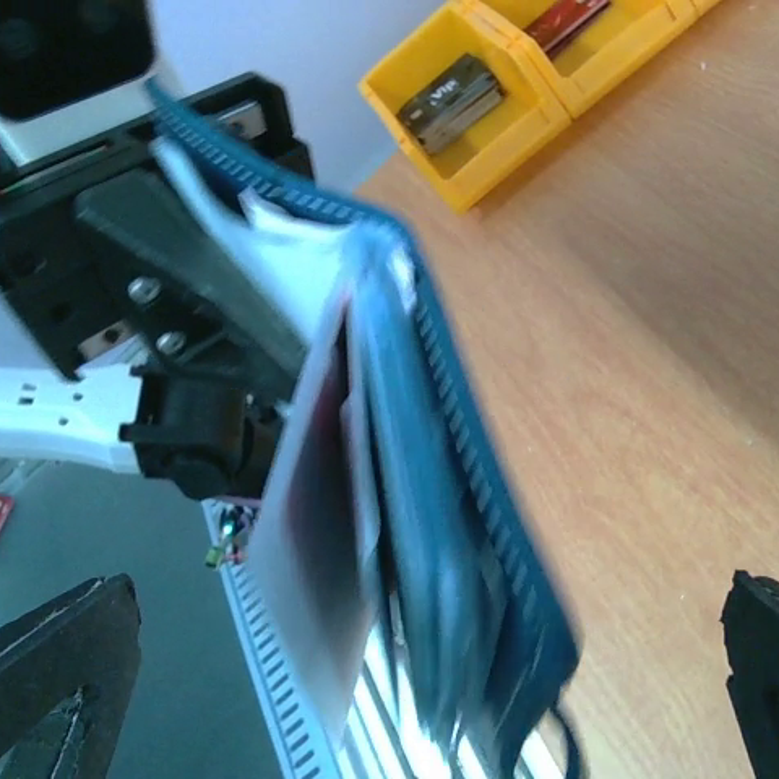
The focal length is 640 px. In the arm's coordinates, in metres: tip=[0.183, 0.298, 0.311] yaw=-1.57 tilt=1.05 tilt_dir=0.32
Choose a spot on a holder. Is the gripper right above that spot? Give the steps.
Holder: at (455, 489)
Where the gripper would land: (711, 710)
Gap right in the picture ≈ 0.011 m (measured in the arm's xy plane; from this camera angle, the point appears left of the landing spot)
Gap up in the picture ≈ 0.013 m
Picture right, in the arm's axes = (cos(yaw), sin(yaw)) = (cos(-1.57), sin(-1.57)) = (0.001, -1.000)
Picture up, in the arm's axes = (-sin(yaw), cos(yaw)) = (1.000, 0.001)
Move = gap right * picture right + gap up * picture up = 0.011 * (0.001, -1.000) + 0.013 * (1.000, 0.001) = (0.013, -0.011) m
Goal = tip + move = (0.183, 0.298) + (0.013, -0.011) = (0.196, 0.287) m
Length of the move = sqrt(0.013^2 + (-0.011)^2) = 0.017 m
Lined up (within 0.02 m)? 0.017 < 0.02, so yes
